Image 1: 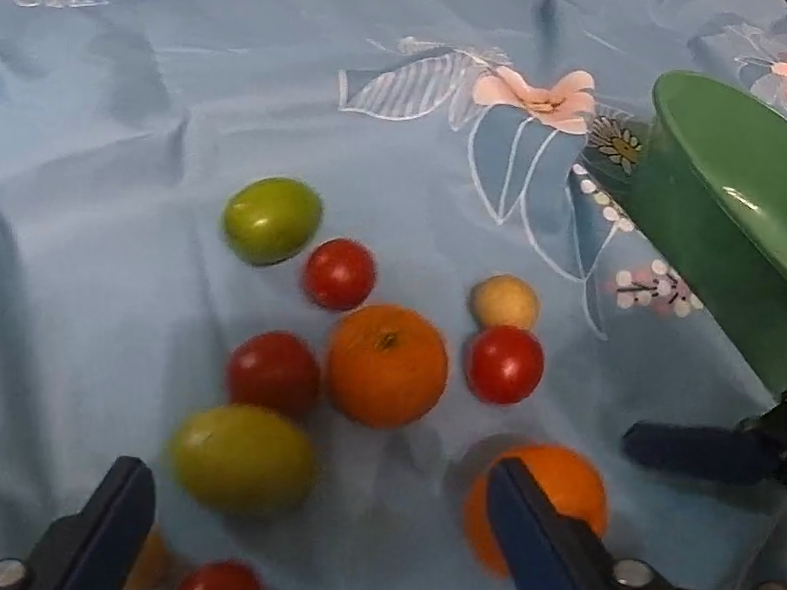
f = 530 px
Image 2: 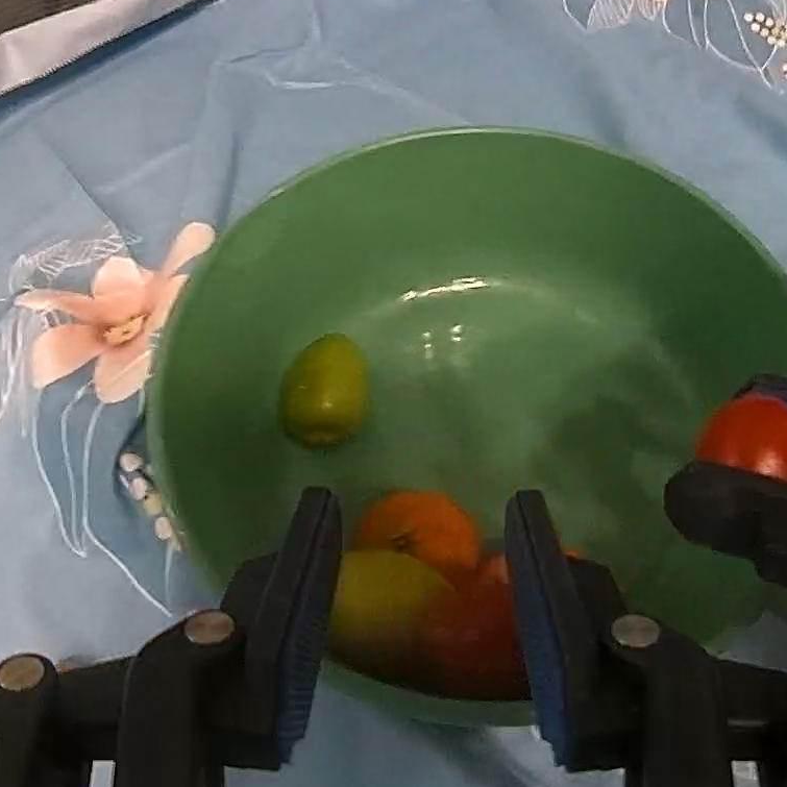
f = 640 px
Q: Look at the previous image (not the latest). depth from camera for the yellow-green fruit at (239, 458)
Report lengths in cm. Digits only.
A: 14.6
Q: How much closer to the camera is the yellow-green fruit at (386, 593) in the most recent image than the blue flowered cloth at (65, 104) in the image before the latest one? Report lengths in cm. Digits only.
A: 7.5
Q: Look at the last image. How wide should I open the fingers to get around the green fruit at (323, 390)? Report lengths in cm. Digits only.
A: 3.2
